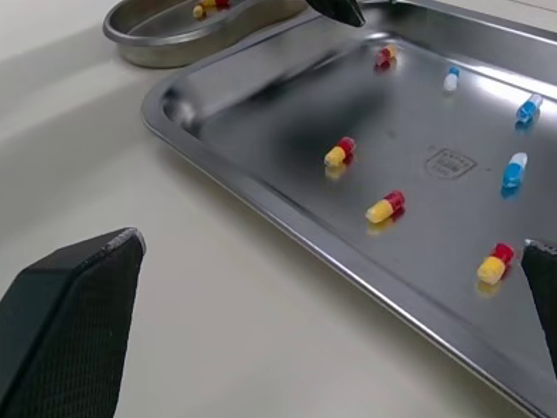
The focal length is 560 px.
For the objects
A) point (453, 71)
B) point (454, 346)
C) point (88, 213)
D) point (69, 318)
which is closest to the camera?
point (69, 318)

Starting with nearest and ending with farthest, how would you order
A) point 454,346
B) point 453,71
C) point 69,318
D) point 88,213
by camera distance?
point 69,318
point 454,346
point 88,213
point 453,71

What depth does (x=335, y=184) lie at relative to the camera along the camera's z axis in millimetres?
273

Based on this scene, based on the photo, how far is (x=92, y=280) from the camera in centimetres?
7.8

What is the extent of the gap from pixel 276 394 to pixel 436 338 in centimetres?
6.0

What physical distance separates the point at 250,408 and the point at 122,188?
0.16 m

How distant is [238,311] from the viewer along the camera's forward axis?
0.734ft

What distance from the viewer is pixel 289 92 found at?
1.152ft

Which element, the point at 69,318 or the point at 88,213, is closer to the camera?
the point at 69,318

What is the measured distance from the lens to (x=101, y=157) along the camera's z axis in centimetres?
32.8

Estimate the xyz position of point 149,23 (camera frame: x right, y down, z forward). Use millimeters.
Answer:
(-105, -151, 453)

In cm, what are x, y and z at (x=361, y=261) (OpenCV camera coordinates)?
(3.0, 1.9, 20.1)

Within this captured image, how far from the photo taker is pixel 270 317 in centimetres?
22.0

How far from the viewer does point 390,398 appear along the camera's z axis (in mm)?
186

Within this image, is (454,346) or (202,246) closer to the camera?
(454,346)

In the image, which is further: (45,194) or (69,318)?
(45,194)

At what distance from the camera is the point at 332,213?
0.25 meters

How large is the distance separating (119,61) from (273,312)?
287mm

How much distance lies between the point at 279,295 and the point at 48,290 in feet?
0.53

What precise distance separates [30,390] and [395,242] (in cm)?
19.3

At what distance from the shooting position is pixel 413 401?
0.18m

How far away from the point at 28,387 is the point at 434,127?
276 millimetres

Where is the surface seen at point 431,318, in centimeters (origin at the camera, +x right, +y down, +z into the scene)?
(5.0, 3.6, 17.8)
